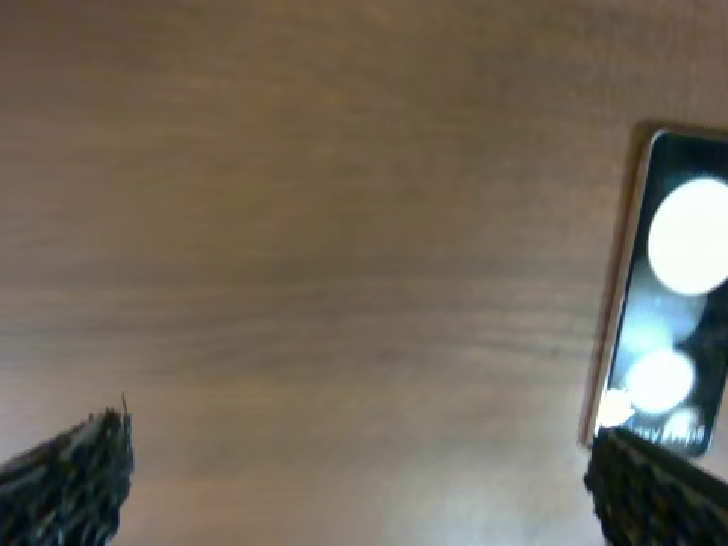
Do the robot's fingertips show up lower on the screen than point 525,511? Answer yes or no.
no

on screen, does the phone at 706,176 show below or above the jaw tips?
above

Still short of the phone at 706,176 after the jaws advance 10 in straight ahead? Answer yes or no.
no

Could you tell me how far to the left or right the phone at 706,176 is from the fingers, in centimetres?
right: 15.8 cm

